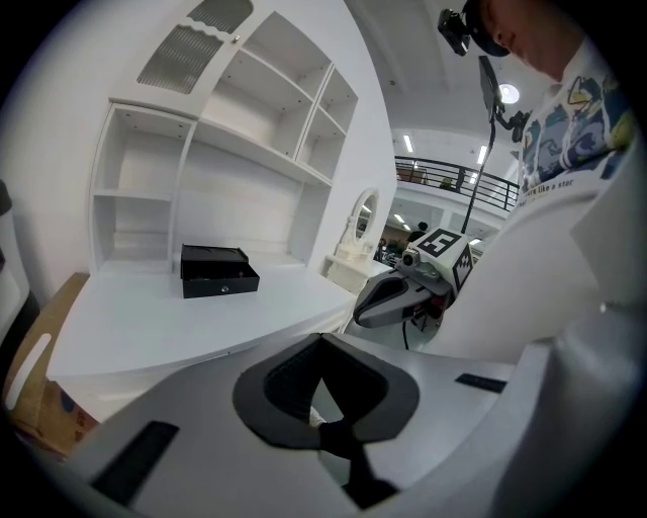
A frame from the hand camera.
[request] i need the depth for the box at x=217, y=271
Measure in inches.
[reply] 18.9 in.
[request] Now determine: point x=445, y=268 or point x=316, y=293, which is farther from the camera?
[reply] Point x=316, y=293.
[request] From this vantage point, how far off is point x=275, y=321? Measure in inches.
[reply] 15.5 in.
